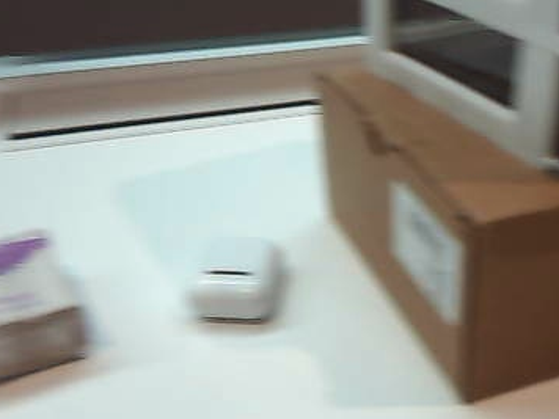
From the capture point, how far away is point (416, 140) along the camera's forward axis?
0.317 metres

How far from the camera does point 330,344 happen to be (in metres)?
0.336

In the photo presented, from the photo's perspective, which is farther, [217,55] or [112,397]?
[217,55]

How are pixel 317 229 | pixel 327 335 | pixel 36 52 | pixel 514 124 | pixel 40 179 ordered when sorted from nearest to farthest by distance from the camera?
pixel 514 124, pixel 327 335, pixel 317 229, pixel 40 179, pixel 36 52

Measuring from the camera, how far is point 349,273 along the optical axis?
38.3 centimetres

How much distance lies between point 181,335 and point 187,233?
9.3cm

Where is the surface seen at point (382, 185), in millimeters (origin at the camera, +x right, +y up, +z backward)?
(49, 11, -337)

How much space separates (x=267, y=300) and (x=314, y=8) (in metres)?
0.422

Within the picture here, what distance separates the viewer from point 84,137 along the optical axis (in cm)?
55.7

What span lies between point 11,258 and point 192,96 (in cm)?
28.3

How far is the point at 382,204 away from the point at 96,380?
0.500ft

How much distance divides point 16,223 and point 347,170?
8.15 inches

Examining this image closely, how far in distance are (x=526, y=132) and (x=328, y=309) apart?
0.134m

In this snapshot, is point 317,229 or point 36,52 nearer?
point 317,229

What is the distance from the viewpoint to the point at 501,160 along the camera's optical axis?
0.294 metres

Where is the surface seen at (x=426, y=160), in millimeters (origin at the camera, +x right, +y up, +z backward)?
(62, 21, -299)

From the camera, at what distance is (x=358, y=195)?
0.373m

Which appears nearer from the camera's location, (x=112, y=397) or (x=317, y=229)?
(x=112, y=397)

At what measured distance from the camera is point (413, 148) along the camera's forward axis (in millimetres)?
310

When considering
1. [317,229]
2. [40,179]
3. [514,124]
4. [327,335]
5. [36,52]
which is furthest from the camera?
[36,52]

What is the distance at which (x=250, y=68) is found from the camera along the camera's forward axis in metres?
0.671

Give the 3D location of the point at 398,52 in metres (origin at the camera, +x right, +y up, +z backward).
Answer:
(0.062, 0.082, -0.370)

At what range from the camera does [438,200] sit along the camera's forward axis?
0.279m
